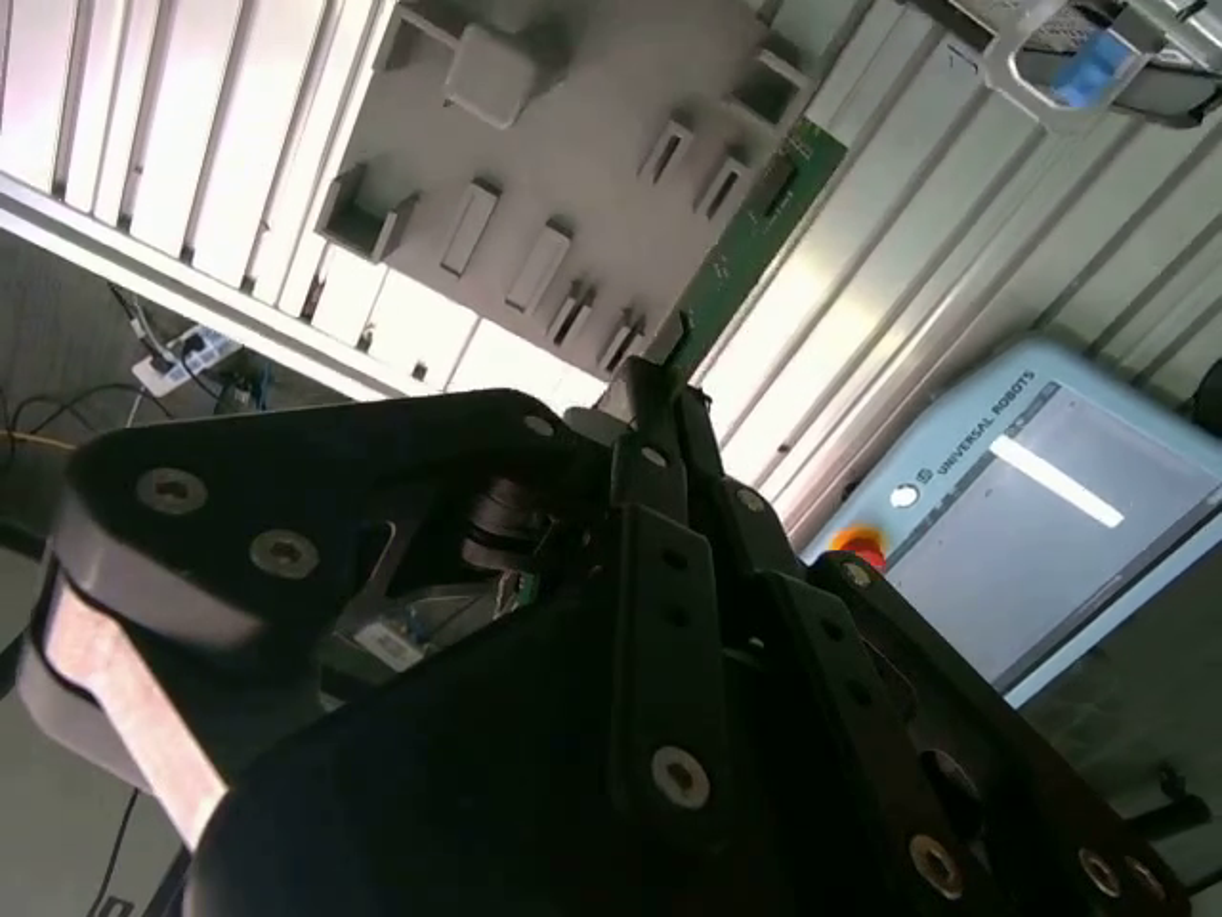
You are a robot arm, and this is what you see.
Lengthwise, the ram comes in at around 5.1 cm.
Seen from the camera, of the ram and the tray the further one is the tray.
